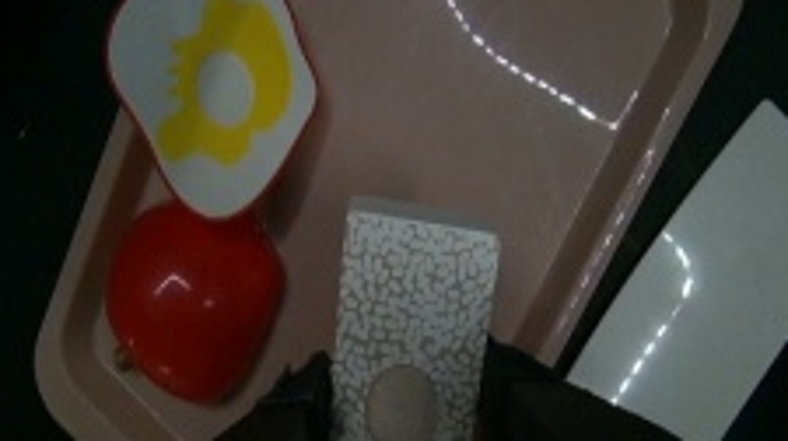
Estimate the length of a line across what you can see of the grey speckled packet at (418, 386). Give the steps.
Real span ≈ 3.3 cm
Edges: (334, 379), (474, 392)
Span in pixels = √((474 - 334)² + (392 - 379)²) = 141 px
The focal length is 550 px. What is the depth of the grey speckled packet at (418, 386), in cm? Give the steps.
Depth = focal length · real span / span in pixels = 550 · 3.3 / 141 = 12.9 cm
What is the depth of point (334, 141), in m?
0.205
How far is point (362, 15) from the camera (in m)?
0.199
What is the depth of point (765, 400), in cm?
20.9
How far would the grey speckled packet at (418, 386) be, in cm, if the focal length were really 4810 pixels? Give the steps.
Depth = focal length · real span / span in pixels = 4810 · 3.3 / 141 = 112.6 cm
